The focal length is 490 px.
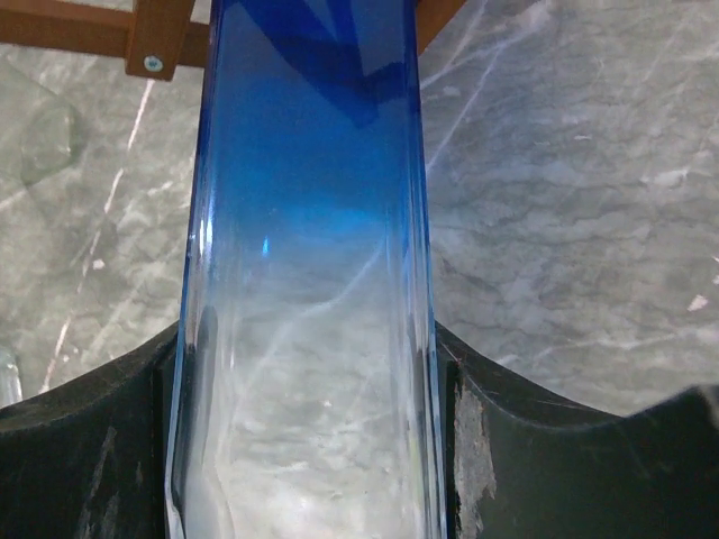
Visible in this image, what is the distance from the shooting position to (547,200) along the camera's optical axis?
0.223 meters

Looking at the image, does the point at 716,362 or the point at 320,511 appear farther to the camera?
the point at 716,362

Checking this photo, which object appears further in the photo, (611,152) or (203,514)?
(611,152)

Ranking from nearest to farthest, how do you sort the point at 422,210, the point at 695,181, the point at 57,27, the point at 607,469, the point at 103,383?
the point at 607,469, the point at 103,383, the point at 422,210, the point at 57,27, the point at 695,181

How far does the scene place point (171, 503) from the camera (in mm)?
100

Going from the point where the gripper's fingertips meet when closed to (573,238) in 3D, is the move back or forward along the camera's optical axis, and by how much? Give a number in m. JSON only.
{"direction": "forward", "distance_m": 0.068}

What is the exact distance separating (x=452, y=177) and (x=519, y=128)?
39mm

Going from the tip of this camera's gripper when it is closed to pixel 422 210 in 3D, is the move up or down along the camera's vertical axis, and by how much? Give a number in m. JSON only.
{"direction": "up", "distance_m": 0.033}

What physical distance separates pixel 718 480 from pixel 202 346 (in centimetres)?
9.4

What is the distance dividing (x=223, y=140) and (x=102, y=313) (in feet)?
0.695

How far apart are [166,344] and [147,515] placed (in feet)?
0.121

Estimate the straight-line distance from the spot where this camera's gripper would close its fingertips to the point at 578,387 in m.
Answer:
0.120

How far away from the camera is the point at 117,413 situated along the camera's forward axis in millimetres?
82

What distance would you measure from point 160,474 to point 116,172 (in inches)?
10.23

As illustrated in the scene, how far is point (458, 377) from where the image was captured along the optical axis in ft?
0.322

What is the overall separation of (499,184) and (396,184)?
12.5cm

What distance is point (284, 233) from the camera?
4.54 inches

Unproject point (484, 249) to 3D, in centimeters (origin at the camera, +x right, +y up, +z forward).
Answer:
(5.7, 0.9, 22.7)

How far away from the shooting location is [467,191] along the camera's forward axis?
23.5 centimetres

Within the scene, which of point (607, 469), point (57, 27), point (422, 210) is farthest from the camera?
point (57, 27)

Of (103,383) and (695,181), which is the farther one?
(695,181)

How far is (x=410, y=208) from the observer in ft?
0.393

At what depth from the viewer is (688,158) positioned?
21.0cm

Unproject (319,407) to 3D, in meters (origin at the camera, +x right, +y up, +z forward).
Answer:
(-0.009, -0.030, 0.105)

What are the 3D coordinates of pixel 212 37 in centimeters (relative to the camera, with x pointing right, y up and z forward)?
(-4.1, 6.5, 13.3)

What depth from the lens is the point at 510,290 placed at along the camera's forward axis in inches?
8.64

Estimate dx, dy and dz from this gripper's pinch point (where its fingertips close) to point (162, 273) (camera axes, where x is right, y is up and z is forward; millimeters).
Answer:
(-102, 16, 130)
